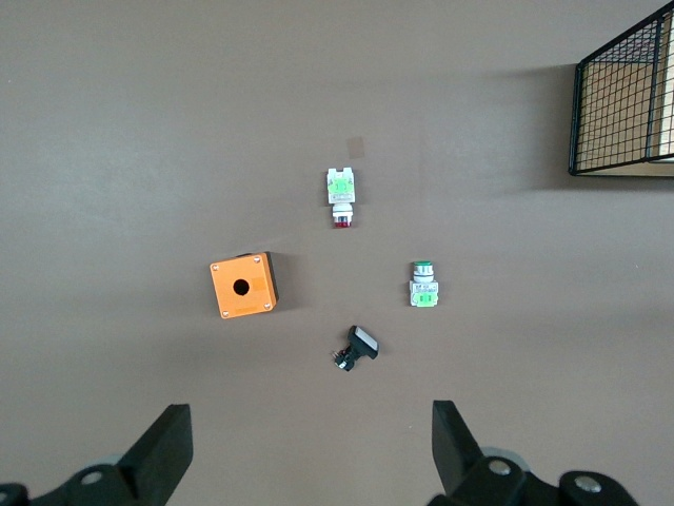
- How far must I push the gripper forward so the fingertips line up with the red button at (342, 194)?
A: 0.418 m
B: 0.209 m
- A
- gap between jaw tips and the orange box at (243, 286)?
A: 0.410 m
B: 0.206 m
- A
- How far do I need to slide sideways to line up with the red button at (342, 194)?
- Right: 0.013 m.
- How far vertically does the red button at (342, 194) sit from the gripper's forward line, in the gripper's own frame?
A: up: 0.114 m
B: down: 0.114 m
- A
